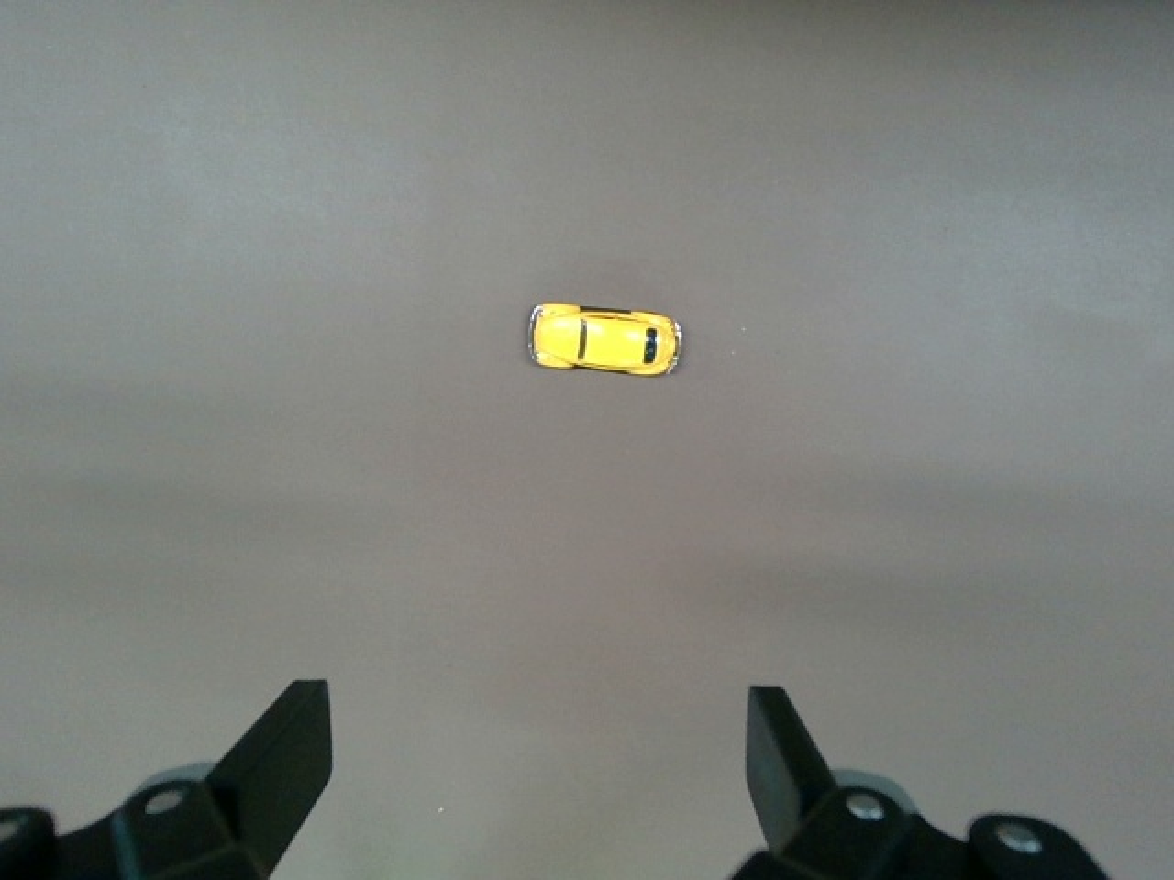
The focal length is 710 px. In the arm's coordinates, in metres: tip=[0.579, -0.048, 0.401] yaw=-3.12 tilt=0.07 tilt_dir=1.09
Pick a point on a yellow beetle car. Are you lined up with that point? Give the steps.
Yellow beetle car: pixel (617, 340)
Where the gripper would land: (589, 429)
Offset right in the image ~ 0.023 m
Offset up in the image ~ 0.071 m
Image right, in the arm's axes = (cos(yaw), sin(yaw)) = (cos(-3.12), sin(-3.12)) = (-1.000, -0.022)
Image up, in the arm's axes = (-sin(yaw), cos(yaw)) = (0.022, -1.000)
Move = offset right * image right + offset up * image up = 0.023 * (-1.000, -0.022) + 0.071 * (0.022, -1.000) = (-0.021, -0.072) m
Goal = tip + move = (0.579, -0.048) + (-0.021, -0.072) = (0.558, -0.120) m
Length of the move = sqrt((-0.021)**2 + (-0.072)**2) = 0.075 m
Lined up (within 0.02 m)? 0.075 >= 0.02, so no
